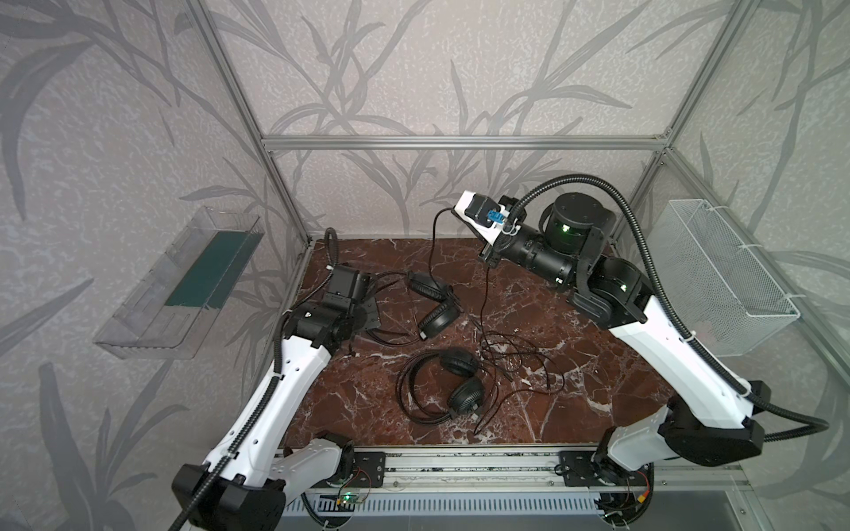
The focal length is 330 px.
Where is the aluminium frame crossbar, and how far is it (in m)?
(271, 144), 0.956 m
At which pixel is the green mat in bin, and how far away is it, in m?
(220, 272), 0.655 m
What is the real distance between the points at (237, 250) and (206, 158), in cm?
26.2
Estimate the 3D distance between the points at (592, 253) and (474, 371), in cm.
55.0
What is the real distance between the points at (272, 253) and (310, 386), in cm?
72.3
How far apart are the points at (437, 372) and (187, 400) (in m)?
0.58
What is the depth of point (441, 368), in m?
0.91
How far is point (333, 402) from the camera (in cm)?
85.9
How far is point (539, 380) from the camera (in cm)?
89.4
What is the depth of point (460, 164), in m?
1.05
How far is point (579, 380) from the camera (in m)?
0.89
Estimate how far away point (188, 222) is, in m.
0.72
